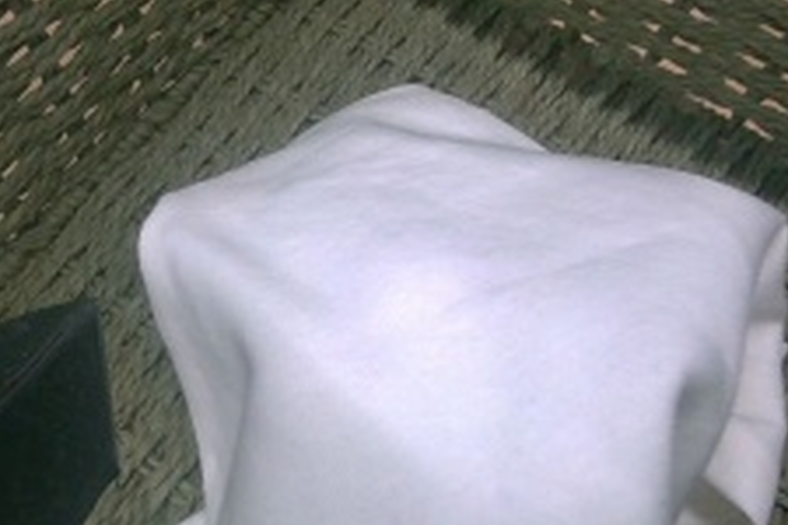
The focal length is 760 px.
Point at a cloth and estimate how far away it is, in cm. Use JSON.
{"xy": [457, 418], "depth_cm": 10.2}
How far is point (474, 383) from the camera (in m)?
0.104
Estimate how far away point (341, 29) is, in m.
0.226
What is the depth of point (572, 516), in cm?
9.5
